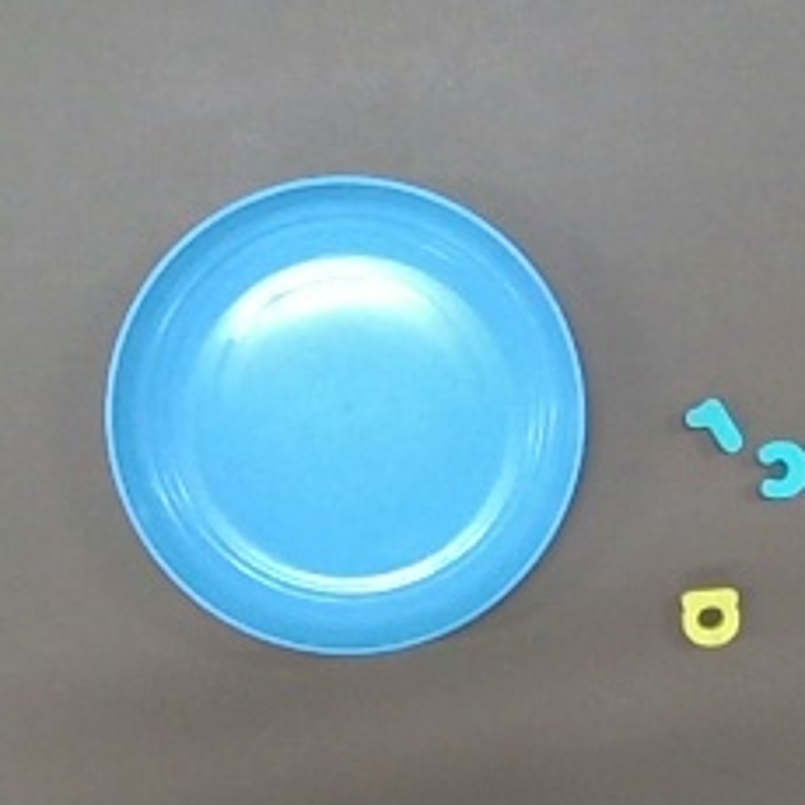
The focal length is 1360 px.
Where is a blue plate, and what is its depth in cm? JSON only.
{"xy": [348, 393], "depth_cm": 57.3}
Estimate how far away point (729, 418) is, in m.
0.58
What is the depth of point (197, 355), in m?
0.57
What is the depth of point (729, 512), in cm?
58.7
